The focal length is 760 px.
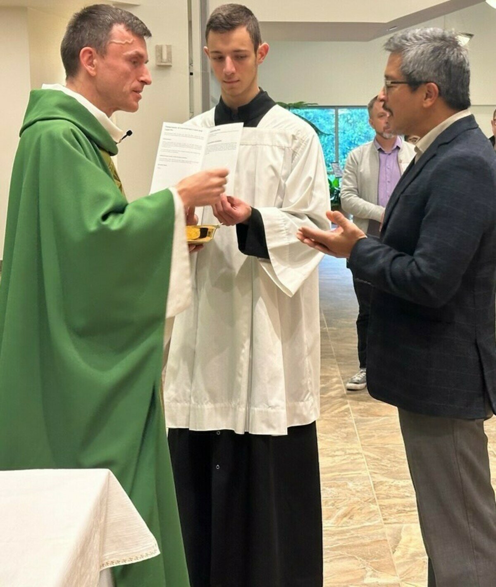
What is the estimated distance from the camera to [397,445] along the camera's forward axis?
420 cm

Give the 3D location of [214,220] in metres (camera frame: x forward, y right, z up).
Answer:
(2.41, -0.11, 0.23)

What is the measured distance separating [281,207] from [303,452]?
0.80m

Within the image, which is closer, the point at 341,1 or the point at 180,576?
the point at 180,576

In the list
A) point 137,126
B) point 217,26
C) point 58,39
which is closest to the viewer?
point 217,26

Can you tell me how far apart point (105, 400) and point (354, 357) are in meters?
4.44

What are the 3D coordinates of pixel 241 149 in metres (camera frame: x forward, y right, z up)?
(2.41, -0.02, 0.46)

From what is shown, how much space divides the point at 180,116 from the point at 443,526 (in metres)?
4.16

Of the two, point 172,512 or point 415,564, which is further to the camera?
point 415,564

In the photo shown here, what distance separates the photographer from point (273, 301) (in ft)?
7.75

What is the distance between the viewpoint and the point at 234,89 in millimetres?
2363

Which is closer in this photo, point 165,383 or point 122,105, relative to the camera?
point 122,105

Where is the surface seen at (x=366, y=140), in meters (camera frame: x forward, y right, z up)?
(14.95, 2.33, 3.01)

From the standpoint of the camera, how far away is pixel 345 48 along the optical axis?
45.6ft

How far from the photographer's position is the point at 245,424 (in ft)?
7.72

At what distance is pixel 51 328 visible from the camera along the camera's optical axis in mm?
1749

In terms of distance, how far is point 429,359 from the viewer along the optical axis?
1.96 metres

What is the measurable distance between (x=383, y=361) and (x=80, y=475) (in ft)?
3.19

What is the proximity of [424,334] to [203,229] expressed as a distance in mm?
654

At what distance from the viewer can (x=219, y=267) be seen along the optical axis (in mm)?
2379

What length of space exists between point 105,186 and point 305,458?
119 cm

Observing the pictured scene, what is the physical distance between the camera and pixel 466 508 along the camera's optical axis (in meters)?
2.01

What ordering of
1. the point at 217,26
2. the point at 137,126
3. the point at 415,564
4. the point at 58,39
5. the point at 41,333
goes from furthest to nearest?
the point at 58,39 > the point at 137,126 > the point at 415,564 > the point at 217,26 > the point at 41,333
